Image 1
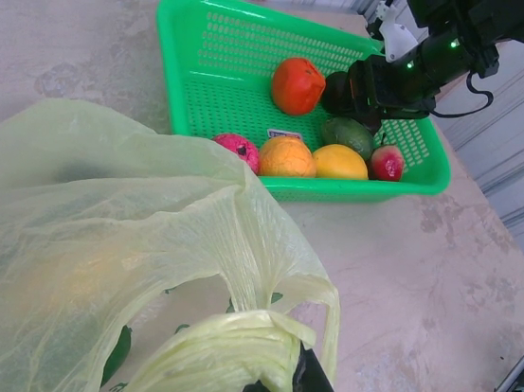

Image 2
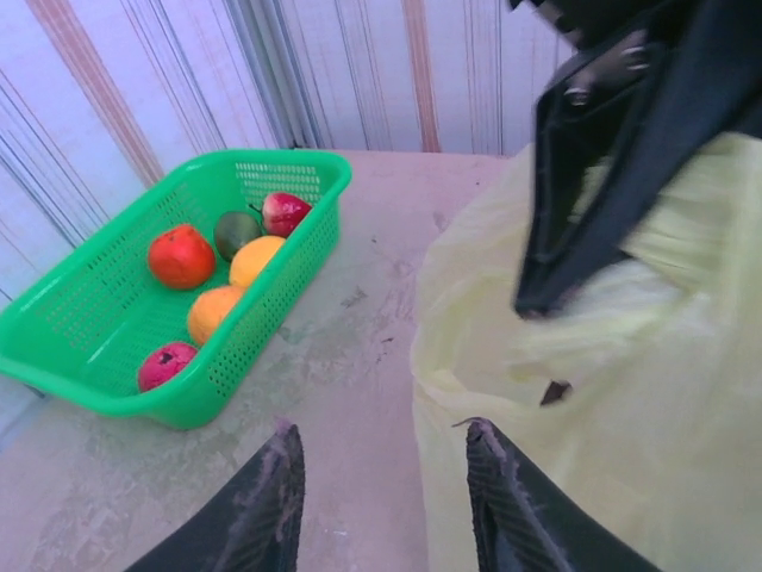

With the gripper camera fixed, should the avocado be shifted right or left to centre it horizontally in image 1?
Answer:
left
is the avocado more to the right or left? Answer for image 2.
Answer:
left
